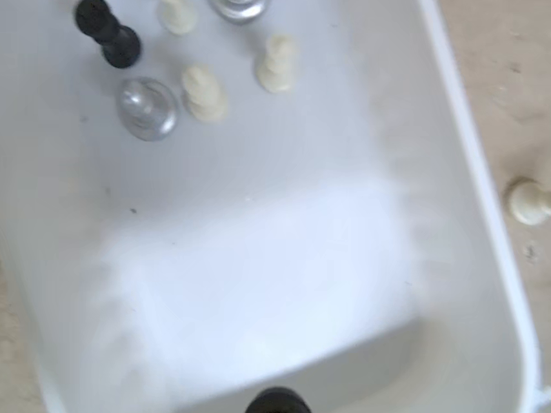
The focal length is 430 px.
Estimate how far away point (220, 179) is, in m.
0.207
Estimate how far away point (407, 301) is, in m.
0.212
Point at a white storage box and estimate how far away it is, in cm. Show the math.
Position in the image: (438, 60)
Edge pixels: (1, 261), (471, 117)
Size in pixels = √((471 - 1)² + (261 - 117)²) = 492 px
True size ≈ 16.3 cm
Distance = focal length × true size / size in pixels = 430 × 16.3 / 492 = 14.2 cm
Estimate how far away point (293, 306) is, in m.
0.210
